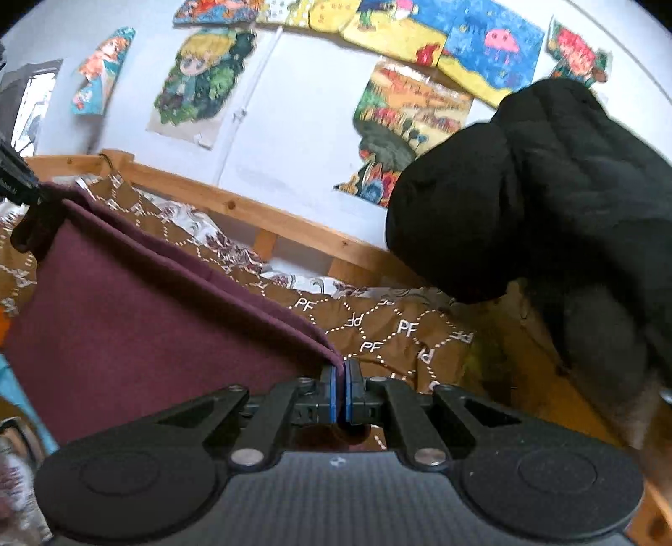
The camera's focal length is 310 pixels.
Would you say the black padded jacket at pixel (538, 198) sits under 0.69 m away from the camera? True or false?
true
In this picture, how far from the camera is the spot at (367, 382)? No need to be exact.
0.11 m
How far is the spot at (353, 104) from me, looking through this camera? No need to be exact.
0.64 m
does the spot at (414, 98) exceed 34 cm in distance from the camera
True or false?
true
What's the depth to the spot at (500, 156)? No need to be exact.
0.36 m
